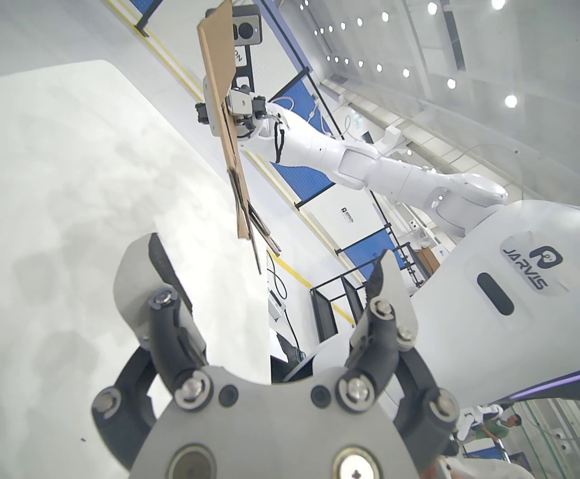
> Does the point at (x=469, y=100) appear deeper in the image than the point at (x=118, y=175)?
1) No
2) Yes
2) Yes
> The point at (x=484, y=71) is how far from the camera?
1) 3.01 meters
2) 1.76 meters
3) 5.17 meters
1) 3.01 meters
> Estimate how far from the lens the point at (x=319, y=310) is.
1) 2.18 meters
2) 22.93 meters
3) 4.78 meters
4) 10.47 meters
1) 2.18 meters
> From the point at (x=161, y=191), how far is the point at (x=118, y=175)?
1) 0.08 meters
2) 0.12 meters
1) 0.08 meters
